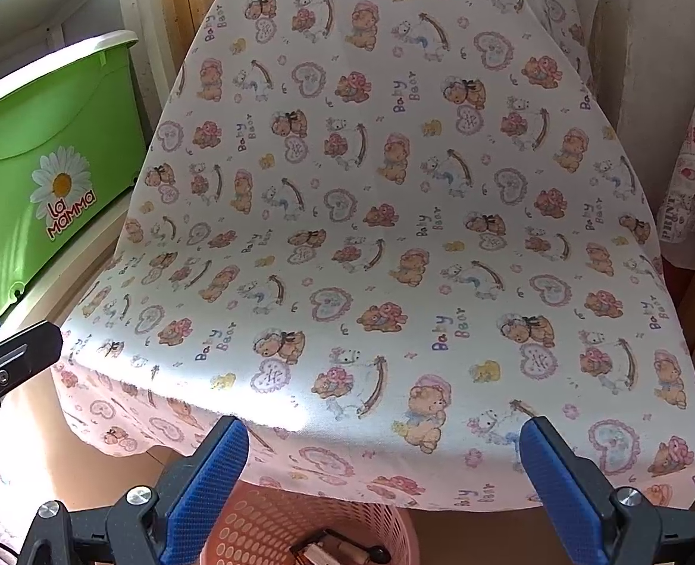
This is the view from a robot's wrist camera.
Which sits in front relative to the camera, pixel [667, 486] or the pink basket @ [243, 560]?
pixel [667, 486]
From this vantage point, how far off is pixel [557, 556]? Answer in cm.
37.3
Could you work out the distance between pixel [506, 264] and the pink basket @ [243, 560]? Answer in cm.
46.8
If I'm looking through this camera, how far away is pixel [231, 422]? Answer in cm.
10.4
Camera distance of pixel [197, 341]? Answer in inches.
10.4
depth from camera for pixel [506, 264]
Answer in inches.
10.9
